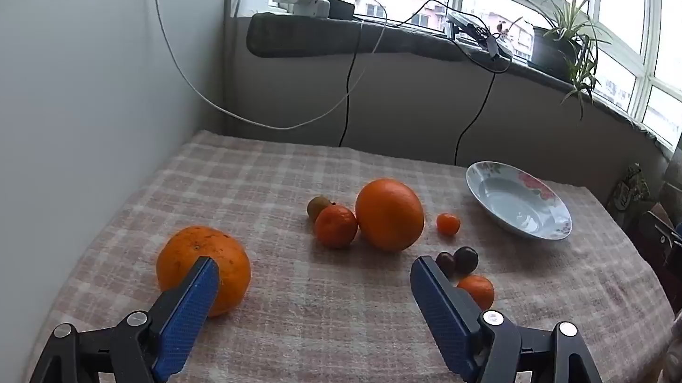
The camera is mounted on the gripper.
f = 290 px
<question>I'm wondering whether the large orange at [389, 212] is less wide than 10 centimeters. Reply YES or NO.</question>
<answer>YES</answer>
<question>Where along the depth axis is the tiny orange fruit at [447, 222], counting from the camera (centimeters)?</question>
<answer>30</answer>
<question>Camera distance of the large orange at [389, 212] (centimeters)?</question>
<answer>25</answer>
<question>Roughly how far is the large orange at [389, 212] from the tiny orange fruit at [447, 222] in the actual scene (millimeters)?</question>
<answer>95</answer>
